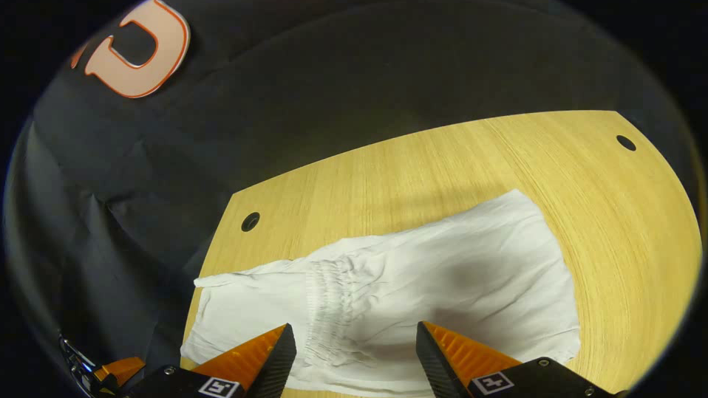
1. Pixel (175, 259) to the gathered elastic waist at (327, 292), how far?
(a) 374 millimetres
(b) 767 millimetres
b
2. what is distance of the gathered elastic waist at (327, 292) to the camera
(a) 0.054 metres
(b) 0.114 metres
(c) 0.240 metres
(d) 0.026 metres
c
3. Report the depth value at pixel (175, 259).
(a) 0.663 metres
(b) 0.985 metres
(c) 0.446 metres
a
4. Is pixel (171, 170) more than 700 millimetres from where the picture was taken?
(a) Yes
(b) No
b
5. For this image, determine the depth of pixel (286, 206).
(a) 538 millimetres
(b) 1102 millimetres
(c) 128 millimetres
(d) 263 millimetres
a
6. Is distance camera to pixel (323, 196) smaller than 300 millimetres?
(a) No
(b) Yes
a
